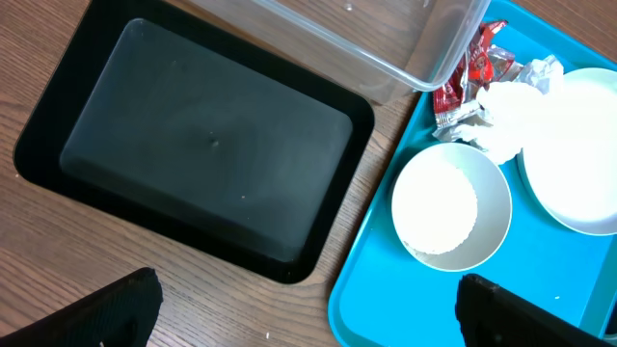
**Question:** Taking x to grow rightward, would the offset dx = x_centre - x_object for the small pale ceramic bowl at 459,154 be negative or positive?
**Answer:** negative

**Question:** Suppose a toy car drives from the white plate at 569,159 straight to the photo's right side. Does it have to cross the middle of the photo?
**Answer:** no

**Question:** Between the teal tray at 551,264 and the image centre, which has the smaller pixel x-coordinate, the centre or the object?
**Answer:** the centre

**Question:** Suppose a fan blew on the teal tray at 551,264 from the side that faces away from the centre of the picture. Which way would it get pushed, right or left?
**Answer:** left

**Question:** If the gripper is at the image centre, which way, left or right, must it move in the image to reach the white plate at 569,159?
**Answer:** right

